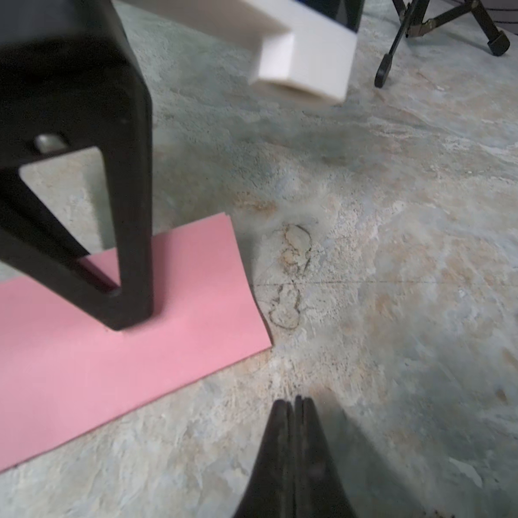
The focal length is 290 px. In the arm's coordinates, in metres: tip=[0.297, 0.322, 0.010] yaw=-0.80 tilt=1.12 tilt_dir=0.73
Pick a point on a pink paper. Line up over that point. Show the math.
Pink paper: pixel (9, 373)
Going straight down, the gripper lands at: (288, 425)
Gap right in the image ≈ -0.099 m
Gap up in the image ≈ 0.013 m
Image right, in the arm's axes = (cos(yaw), sin(yaw)) = (cos(-0.80), sin(-0.80)) = (0.697, -0.717)
Image up, in the arm's axes = (-sin(yaw), cos(yaw)) = (0.717, 0.697)
Move = gap right × image right + gap up × image up = -0.099 × (0.697, -0.717) + 0.013 × (0.717, 0.697) = (-0.060, 0.080) m
Target = tip + move = (0.297, 0.322) + (-0.060, 0.080) = (0.237, 0.402) m
Length of the move = √((-0.060)² + 0.080²) = 0.100 m
Lined up before the move (within 0.02 m)? 0.100 ≥ 0.02, so no
